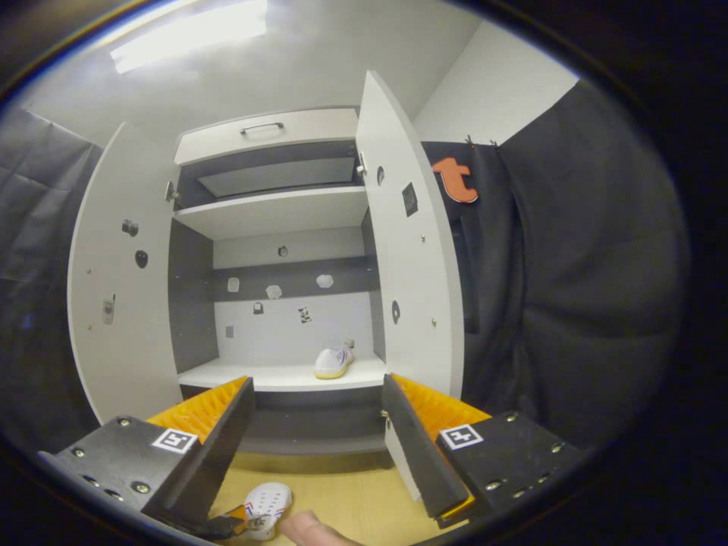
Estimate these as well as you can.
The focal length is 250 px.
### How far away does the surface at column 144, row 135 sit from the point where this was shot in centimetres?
Roughly 27.5 centimetres

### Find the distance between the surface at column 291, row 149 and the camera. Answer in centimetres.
Roughly 55.2 centimetres

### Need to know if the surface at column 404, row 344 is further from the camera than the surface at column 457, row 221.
No

